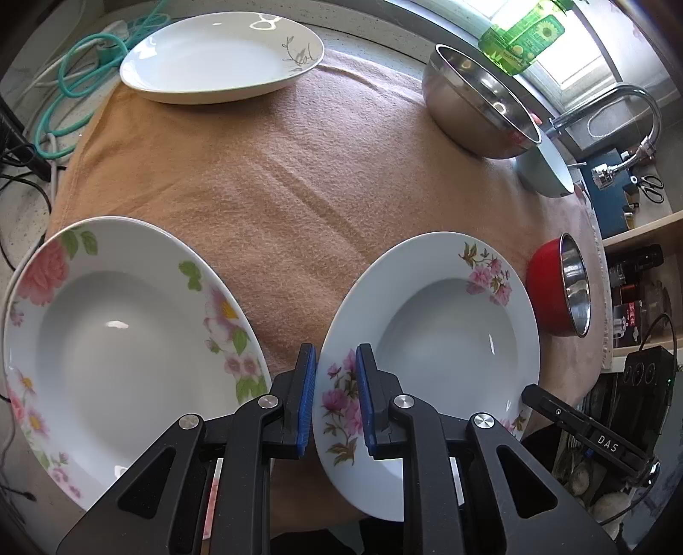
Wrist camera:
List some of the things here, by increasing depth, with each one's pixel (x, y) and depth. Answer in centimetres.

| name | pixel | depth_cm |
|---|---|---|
| stainless steel bowl | [476, 110] | 16.1 |
| white floral plate | [444, 313] | 16.6 |

